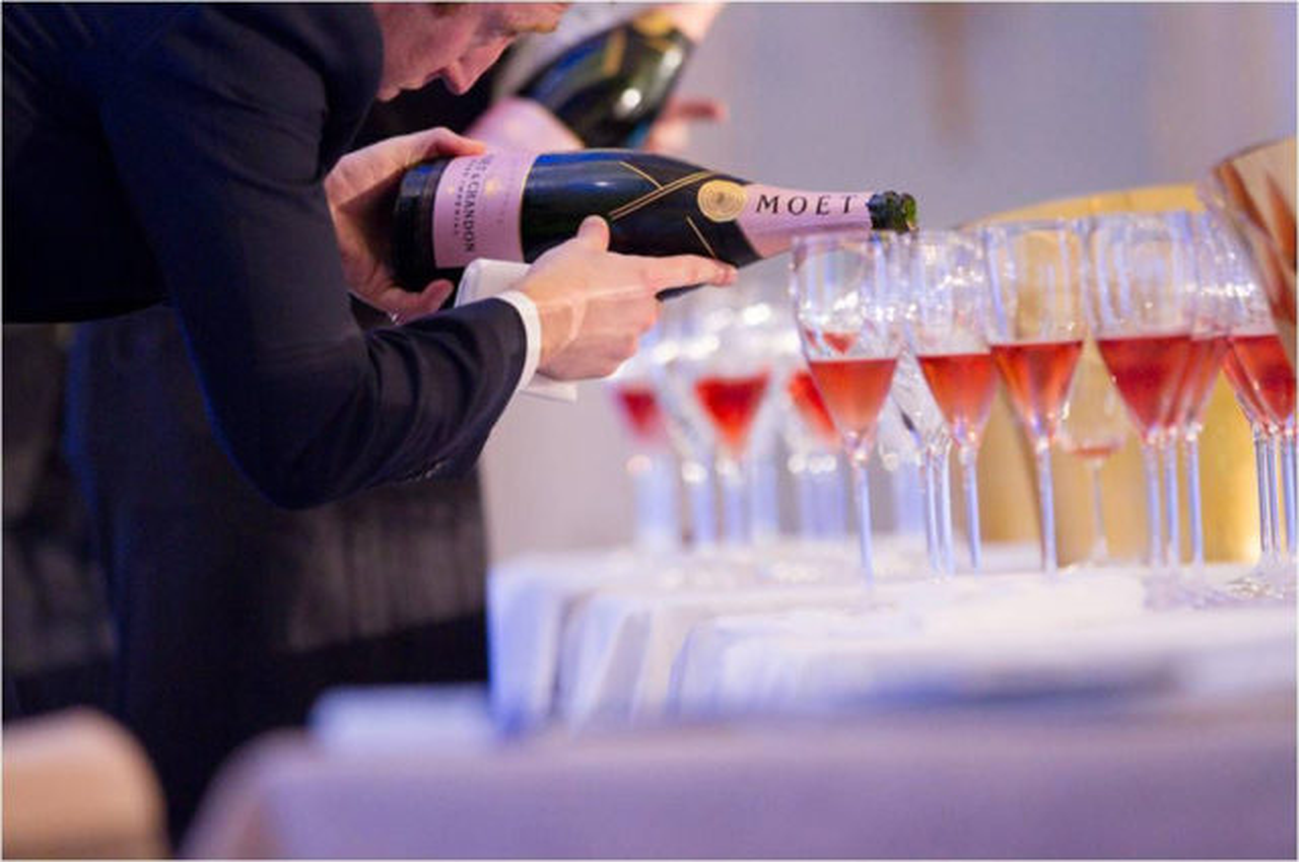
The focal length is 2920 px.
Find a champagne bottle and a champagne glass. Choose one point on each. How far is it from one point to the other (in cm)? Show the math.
Champagne bottle: pixel (607, 191), depth ≈ 188.8 cm
Champagne glass: pixel (1036, 333), depth ≈ 167.9 cm
Gap across the image ≈ 26.8 cm
Depth gap = 188.8 - 167.9 = 20.9 cm
Total distance = √(gap across the image² + depth gap²) = √(26.8² + 20.9²) = 34.0 cm
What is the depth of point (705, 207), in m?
1.884
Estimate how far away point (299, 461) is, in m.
1.595
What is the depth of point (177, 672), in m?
2.762
